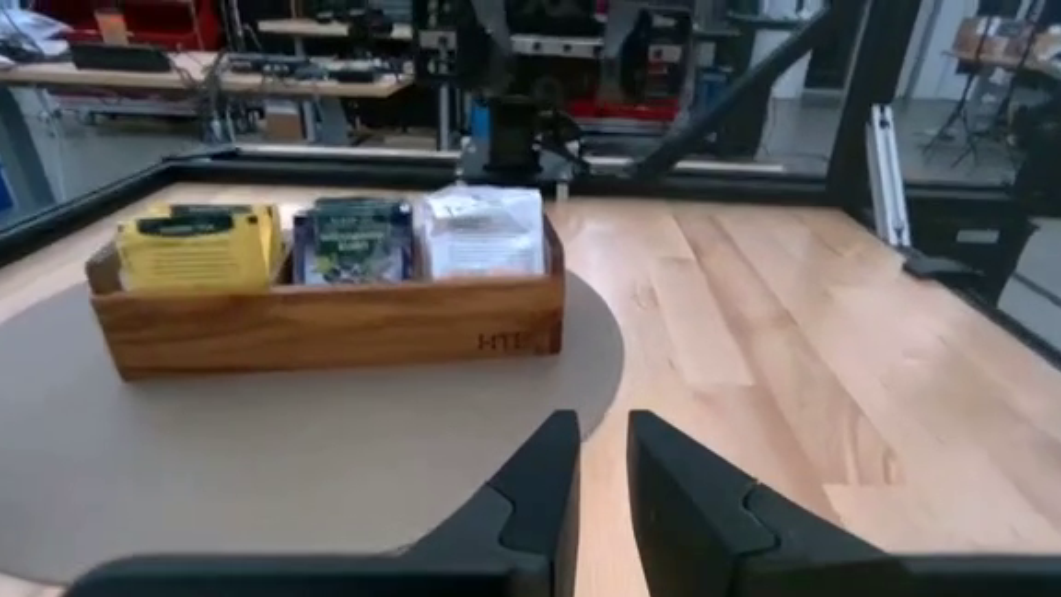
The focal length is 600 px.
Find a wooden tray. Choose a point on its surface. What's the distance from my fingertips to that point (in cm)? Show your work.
Where the fingertips would meet: pixel (605, 441), depth ≈ 11.0 cm
Wooden tray: pixel (293, 328), depth ≈ 32.2 cm
Forward = object depth - fingertip depth = 32.2 - 11.0 = 21.2 cm
Right of the fingertips ≈ -14.9 cm
Down from the fingertips ≈ -2.4 cm
Total distance = √(forward² + right² + down²) = √(21.2² + (-14.9)² + (-2.4)²) = 26.0 cm
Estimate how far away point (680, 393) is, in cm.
32.8
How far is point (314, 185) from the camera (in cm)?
63.3
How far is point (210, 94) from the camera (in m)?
1.69
